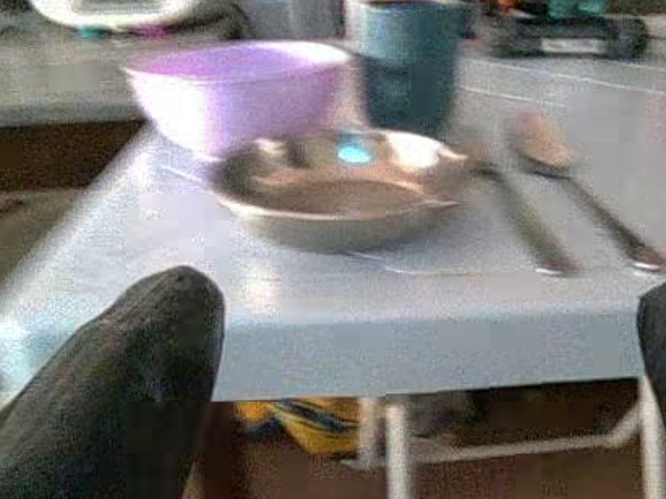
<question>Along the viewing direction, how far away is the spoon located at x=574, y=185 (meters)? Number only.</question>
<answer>0.390</answer>
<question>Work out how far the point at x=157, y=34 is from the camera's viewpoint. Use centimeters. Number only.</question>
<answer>95.1</answer>
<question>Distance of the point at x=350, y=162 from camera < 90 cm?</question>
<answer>Yep</answer>
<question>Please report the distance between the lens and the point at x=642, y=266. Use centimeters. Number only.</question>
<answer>29.1</answer>
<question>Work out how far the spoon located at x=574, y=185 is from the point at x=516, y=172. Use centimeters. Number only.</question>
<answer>3.9</answer>
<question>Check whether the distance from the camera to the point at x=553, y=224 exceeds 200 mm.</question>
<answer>Yep</answer>
